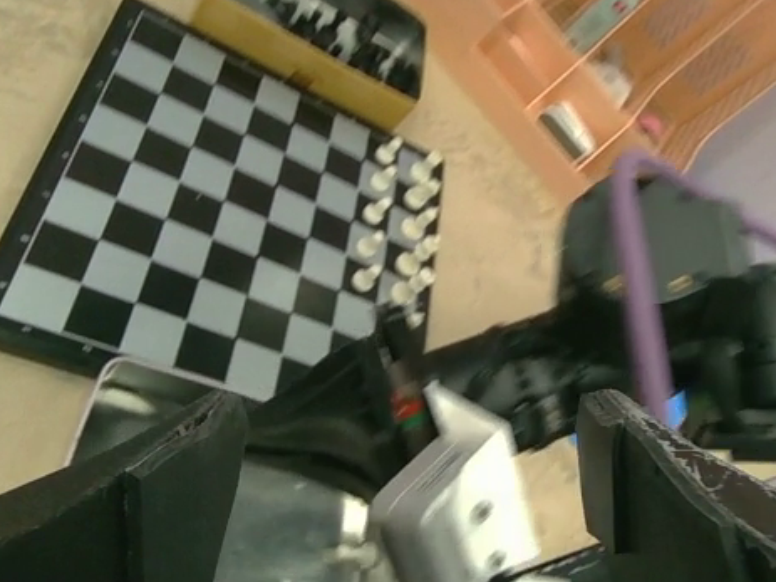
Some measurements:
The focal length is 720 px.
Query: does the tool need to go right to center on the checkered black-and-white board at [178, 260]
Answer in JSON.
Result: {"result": false}
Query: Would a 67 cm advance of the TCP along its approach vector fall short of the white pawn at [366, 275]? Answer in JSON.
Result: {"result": false}
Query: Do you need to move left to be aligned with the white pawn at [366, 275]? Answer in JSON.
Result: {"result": true}
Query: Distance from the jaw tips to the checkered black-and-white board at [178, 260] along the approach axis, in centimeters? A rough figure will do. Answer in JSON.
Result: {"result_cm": 24}
